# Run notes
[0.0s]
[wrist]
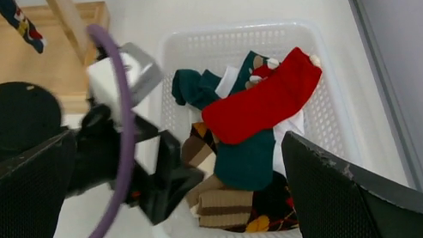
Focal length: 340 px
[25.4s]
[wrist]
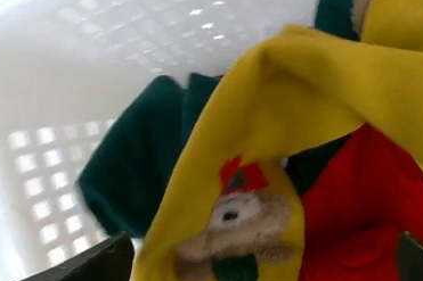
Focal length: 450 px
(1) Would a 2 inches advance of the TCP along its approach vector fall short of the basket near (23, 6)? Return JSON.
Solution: {"result": true}
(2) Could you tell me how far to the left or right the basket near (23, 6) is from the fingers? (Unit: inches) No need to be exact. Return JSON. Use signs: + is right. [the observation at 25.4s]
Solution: {"right_in": -4}
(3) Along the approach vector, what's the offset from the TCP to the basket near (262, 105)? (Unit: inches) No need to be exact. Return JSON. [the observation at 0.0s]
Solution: {"result_in": 10}
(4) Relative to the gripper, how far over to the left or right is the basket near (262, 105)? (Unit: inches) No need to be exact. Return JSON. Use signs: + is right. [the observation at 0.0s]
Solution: {"right_in": 5}
